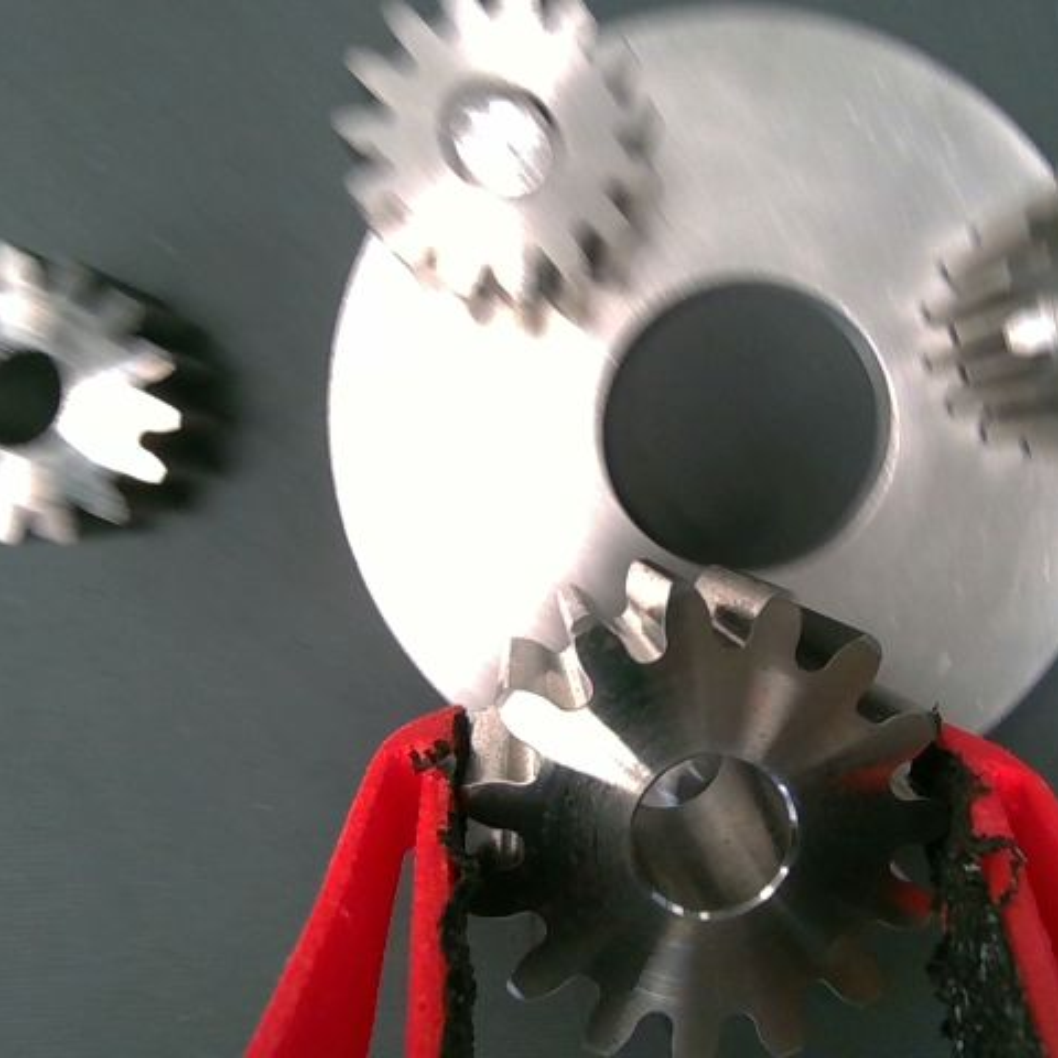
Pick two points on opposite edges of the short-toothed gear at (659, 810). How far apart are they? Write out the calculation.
Physical size ≈ 4.6 cm
Edge pixels: (467, 799), (940, 827)
Apparent size = √((940 − 467)² + (827 − 799)²) = 474 px
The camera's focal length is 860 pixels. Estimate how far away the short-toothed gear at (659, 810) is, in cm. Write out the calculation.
Depth = focal length × physical size ÷ apparent size = 860 × 4.6 ÷ 474 = 8.3 cm
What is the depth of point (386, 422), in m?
0.145
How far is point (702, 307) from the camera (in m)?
0.151
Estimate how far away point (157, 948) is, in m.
0.154
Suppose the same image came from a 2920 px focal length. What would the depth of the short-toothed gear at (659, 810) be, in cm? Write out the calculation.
Depth = focal length × physical size ÷ apparent size = 2920 × 4.6 ÷ 474 = 28.3 cm
